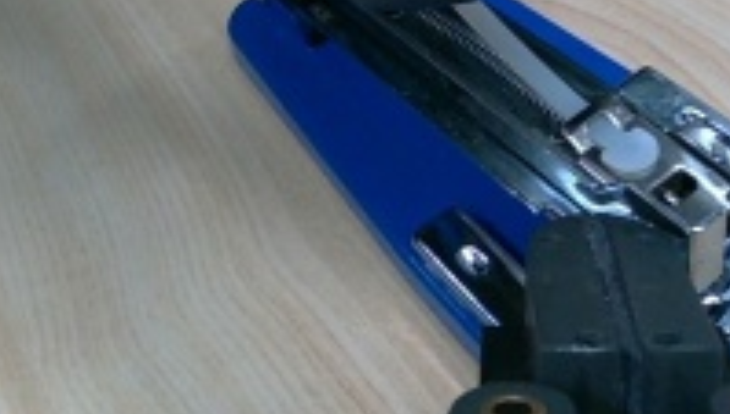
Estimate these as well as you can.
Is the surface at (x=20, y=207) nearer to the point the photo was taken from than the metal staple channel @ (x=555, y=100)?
no
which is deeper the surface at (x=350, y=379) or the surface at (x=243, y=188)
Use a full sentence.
In terms of distance to the camera, between the surface at (x=350, y=379) and the surface at (x=243, y=188) the larger belongs to the surface at (x=243, y=188).
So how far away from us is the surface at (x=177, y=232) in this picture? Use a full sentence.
Relative to the camera, the surface at (x=177, y=232) sits at a depth of 0.165 m.
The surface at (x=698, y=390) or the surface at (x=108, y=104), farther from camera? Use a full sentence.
Checking the surface at (x=698, y=390) against the surface at (x=108, y=104), the farther from the camera turns out to be the surface at (x=108, y=104).
